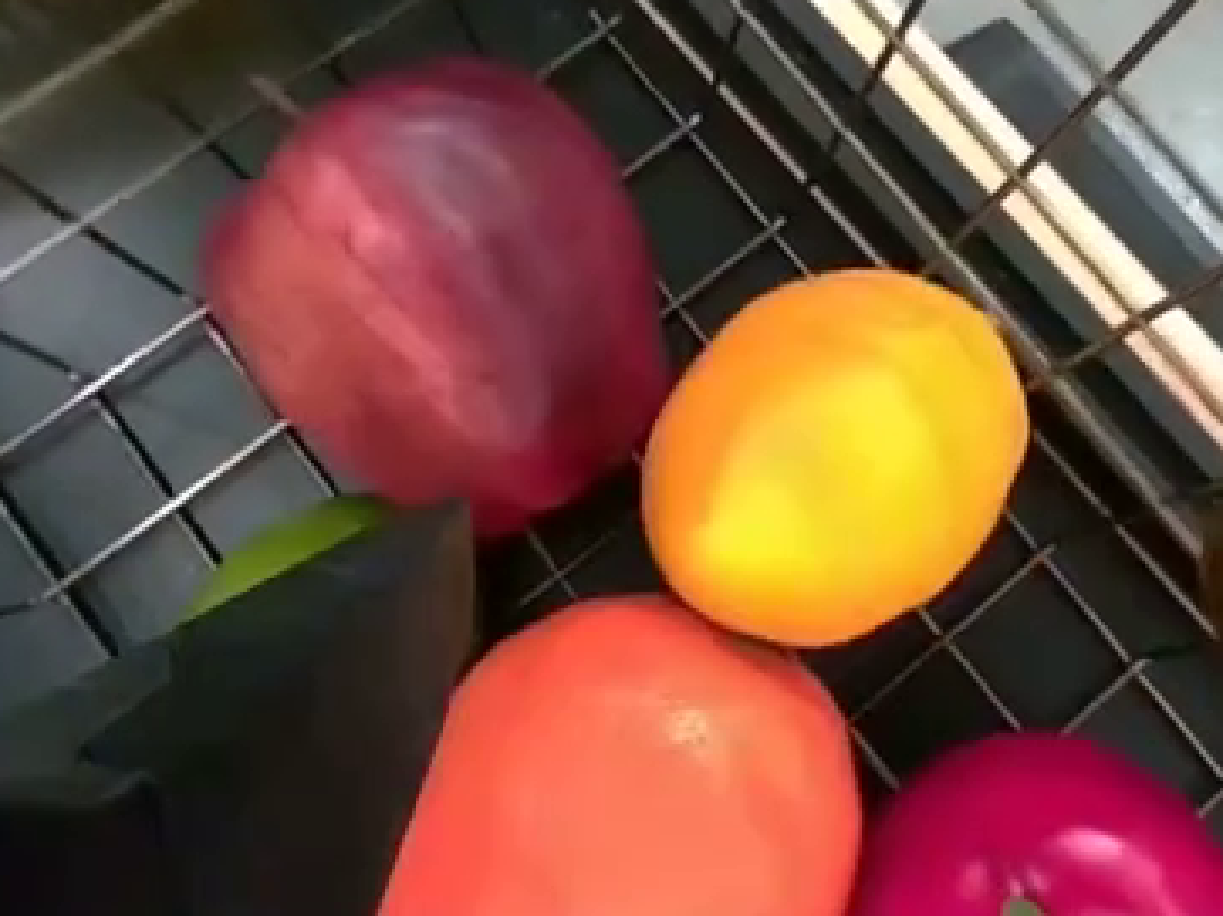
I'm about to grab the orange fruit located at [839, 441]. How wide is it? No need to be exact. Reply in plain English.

The span of the orange fruit located at [839, 441] from edge to edge is 5 cm.

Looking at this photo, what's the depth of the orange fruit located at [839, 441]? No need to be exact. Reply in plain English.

The distance between the camera and the orange fruit located at [839, 441] comes out to 15 cm.

